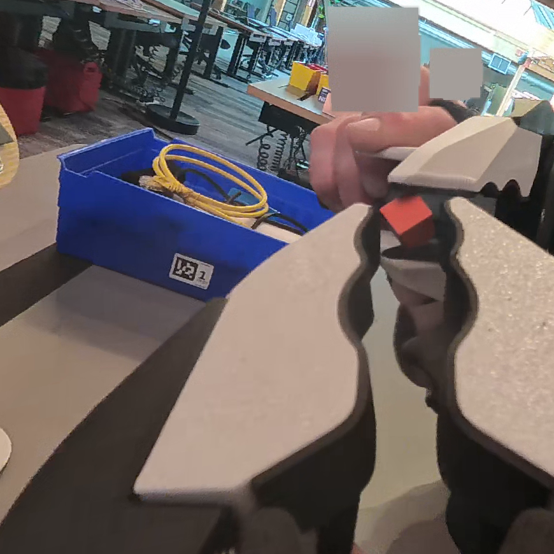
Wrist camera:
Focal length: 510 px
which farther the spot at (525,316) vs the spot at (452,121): the spot at (452,121)
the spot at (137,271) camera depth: 23 inches
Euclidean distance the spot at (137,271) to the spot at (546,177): 18 inches
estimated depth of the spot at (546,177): 8 inches
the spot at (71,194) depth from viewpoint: 22 inches
